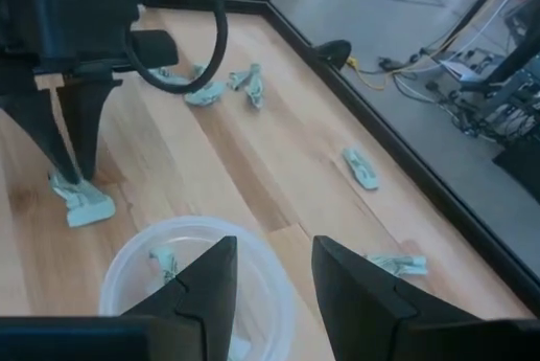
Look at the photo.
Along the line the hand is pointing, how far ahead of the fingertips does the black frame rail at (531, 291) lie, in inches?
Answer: 7.1 in
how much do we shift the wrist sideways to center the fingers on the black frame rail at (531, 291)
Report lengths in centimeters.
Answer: Right 27.4 cm
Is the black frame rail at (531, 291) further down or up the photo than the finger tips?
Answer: Down
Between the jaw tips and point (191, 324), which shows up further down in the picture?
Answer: Point (191, 324)
